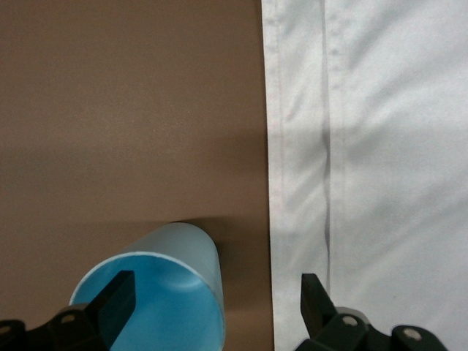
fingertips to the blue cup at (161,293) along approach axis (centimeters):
5
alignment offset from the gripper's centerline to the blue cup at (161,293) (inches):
left: 2 / down: 1
